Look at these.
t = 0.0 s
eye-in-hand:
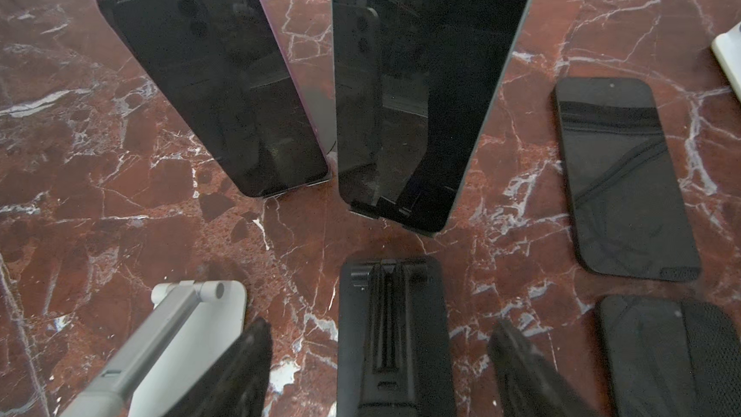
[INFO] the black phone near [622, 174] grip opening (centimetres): 8
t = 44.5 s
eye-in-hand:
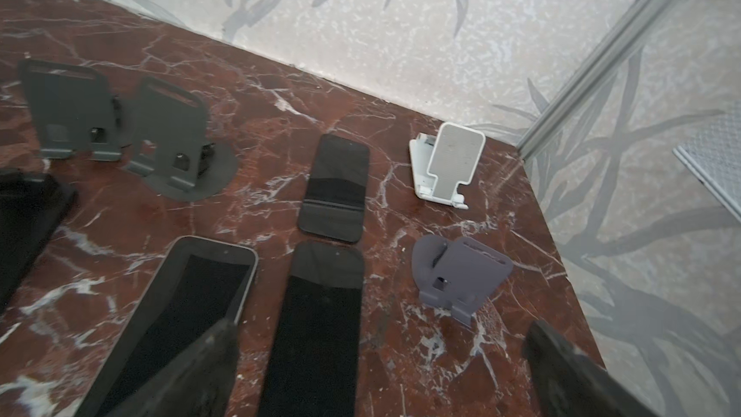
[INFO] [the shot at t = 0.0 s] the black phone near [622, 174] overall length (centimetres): 15
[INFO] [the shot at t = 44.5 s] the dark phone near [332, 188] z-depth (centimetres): 35
